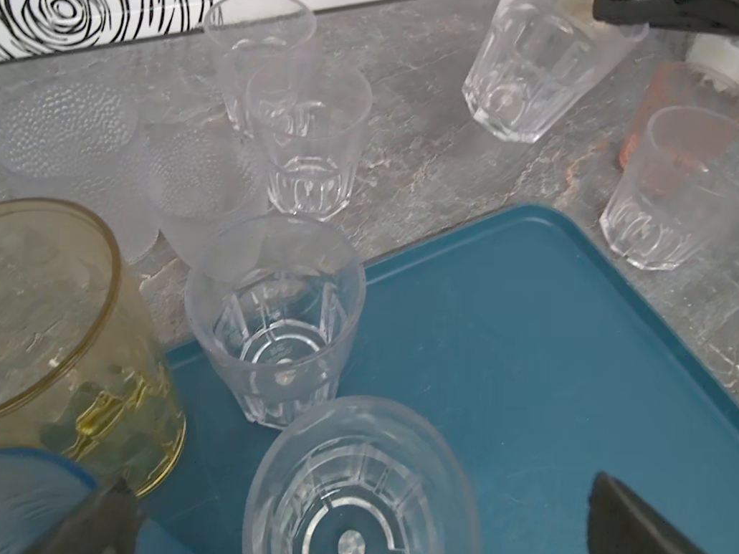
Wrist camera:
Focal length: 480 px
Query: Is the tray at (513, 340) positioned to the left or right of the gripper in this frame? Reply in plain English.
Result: With respect to the fingers, the tray at (513, 340) is located on the right.
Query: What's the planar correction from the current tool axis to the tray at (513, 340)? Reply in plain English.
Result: The alignment correction needed for the tray at (513, 340) in the gripper's frame is 10.2 centimetres to the right and 12.0 centimetres down.
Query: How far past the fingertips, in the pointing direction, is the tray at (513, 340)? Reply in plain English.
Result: In the gripper's forward direction, the gap from the tips to the tray at (513, 340) measures 19.1 centimetres.
